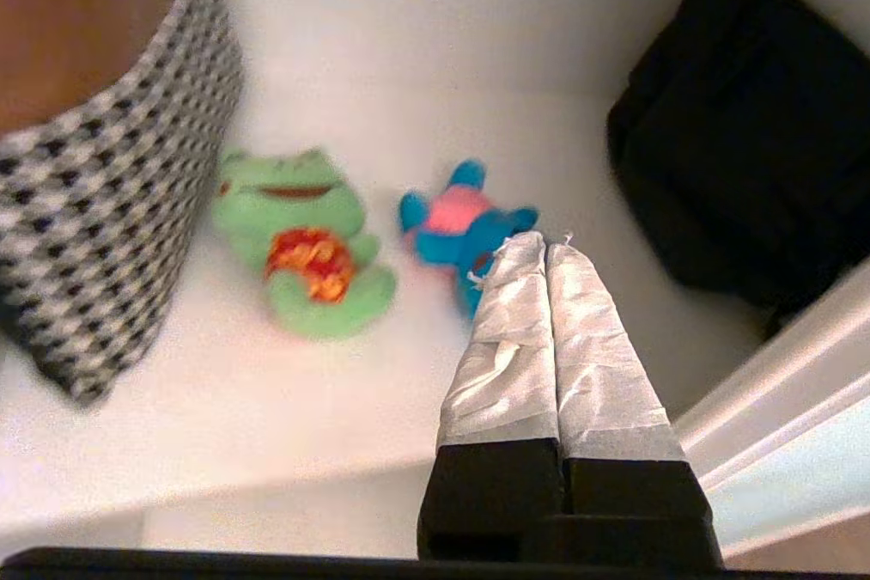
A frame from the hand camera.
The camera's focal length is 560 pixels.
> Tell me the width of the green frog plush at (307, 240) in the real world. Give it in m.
~0.111 m
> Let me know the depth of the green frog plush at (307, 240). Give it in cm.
~47.1 cm
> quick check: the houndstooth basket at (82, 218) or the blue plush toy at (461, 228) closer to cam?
the houndstooth basket
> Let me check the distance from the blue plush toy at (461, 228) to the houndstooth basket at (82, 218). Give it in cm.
~29.2 cm
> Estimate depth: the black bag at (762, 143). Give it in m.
~0.590 m
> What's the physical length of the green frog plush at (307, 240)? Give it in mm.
~188 mm
